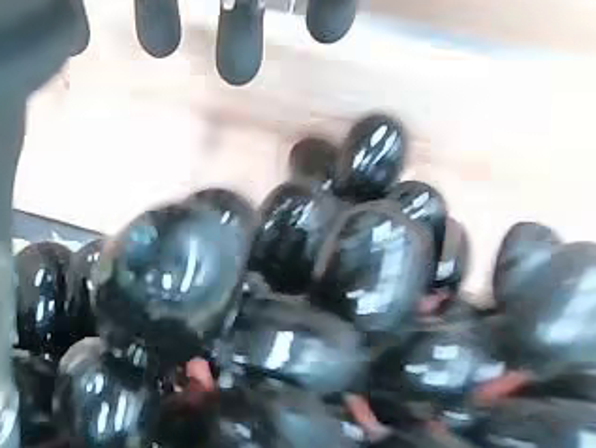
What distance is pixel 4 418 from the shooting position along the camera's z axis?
75 millimetres

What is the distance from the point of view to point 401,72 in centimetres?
17.0

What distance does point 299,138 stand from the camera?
0.199 m

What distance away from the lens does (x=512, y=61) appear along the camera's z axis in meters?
0.167
